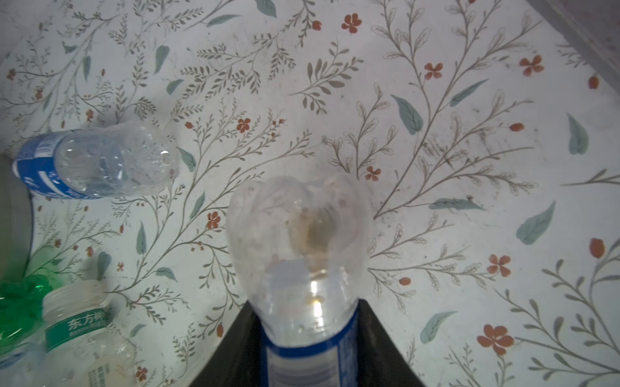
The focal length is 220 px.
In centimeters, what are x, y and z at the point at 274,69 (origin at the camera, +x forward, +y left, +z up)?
(20.7, 3.1, 10.7)

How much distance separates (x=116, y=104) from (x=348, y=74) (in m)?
0.27

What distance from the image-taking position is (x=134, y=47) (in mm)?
256

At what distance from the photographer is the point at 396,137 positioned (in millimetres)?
176

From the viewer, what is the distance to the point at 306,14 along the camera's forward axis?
0.20m

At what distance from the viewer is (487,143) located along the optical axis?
15.9 centimetres

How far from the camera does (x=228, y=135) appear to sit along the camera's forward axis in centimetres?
21.5

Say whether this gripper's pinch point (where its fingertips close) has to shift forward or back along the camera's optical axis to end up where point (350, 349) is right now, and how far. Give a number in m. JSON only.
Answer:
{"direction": "back", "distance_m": 0.017}

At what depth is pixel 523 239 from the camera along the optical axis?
0.15 metres

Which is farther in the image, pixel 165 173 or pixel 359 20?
pixel 165 173

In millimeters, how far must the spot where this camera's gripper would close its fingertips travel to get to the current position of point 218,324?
152

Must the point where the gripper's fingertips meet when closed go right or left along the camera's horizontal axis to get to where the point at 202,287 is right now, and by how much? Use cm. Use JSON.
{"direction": "left", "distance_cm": 10.2}

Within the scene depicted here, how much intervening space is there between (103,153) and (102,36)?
0.19m

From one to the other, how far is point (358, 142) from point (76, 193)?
0.860ft

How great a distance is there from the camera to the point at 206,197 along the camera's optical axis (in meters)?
0.22

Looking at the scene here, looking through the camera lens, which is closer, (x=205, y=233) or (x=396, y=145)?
(x=396, y=145)

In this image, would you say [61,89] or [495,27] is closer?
[495,27]

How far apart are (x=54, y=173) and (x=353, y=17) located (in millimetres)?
289

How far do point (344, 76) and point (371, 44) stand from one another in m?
0.03

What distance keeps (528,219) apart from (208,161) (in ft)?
0.88

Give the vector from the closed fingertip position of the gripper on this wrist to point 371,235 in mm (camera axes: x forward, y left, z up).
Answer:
(79, -51, 16)

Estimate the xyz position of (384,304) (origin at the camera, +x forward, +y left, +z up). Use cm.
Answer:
(16.9, -6.0, -8.4)

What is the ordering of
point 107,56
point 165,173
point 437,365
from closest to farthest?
point 437,365, point 165,173, point 107,56

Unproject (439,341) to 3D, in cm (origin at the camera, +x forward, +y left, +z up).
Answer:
(15.8, -9.6, -10.3)

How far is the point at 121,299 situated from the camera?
0.769 ft

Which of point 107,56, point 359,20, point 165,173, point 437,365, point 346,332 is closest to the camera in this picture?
point 346,332

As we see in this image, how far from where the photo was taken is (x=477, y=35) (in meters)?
0.17
